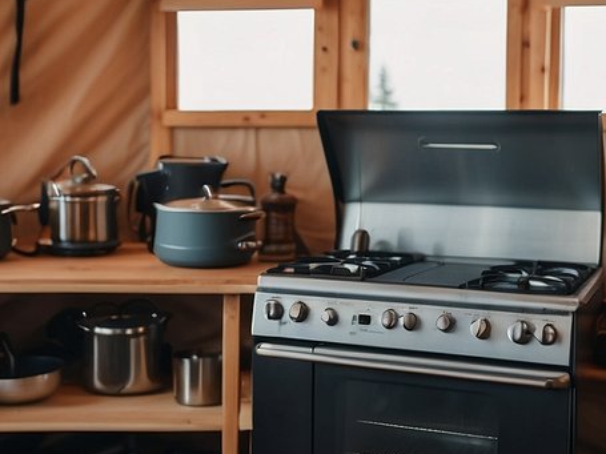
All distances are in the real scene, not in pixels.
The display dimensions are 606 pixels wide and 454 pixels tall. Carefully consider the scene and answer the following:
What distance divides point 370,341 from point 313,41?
146cm

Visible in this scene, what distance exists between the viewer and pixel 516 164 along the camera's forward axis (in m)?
3.36

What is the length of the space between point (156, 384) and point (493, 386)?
1140 mm

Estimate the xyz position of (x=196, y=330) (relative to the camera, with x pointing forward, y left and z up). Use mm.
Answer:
(3974, 402, -390)

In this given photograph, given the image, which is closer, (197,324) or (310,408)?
(310,408)

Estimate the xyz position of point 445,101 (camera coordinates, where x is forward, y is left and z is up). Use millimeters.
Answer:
(3876, -502, 446)

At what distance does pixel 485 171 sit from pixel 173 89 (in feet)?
4.14

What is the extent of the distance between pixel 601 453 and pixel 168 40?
2.13 meters

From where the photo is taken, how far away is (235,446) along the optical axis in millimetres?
3096

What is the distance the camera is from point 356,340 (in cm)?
288

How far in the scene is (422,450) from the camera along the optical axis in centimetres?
290

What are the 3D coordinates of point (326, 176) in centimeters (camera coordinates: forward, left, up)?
(394, -8, 18)

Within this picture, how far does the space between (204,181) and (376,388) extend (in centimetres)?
103

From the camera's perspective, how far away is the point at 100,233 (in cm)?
339

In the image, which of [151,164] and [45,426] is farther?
[151,164]

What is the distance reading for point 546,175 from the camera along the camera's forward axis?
11.0 feet

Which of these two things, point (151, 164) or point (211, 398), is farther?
point (151, 164)

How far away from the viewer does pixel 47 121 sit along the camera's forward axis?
12.9 ft

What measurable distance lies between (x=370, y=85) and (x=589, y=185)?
959mm

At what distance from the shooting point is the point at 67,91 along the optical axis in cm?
394

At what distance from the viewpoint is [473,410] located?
2.85 meters
